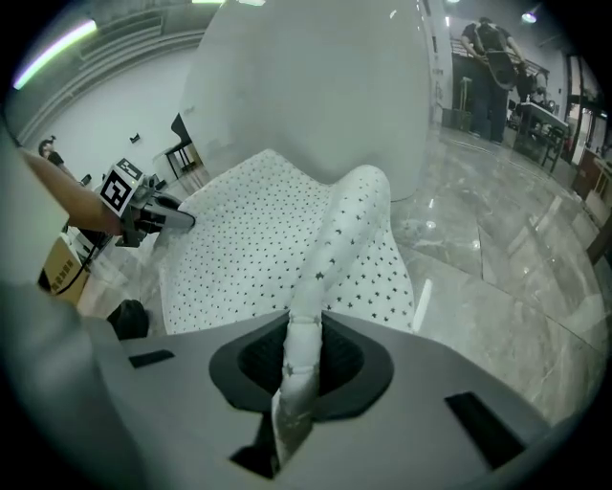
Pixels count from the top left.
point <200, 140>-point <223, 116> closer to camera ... point <223, 116>
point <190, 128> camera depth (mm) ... 669
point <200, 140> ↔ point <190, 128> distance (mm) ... 183
